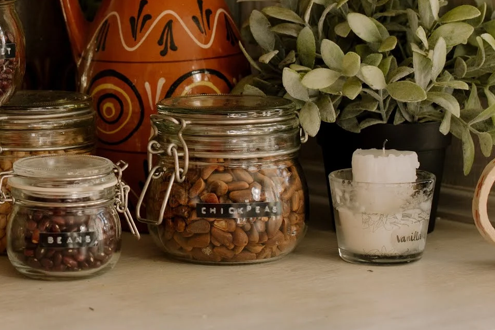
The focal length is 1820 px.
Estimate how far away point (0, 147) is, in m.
1.262
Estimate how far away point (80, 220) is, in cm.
118.8
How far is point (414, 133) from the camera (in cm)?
128.1
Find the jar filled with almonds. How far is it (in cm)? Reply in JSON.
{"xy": [225, 180], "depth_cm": 121.4}
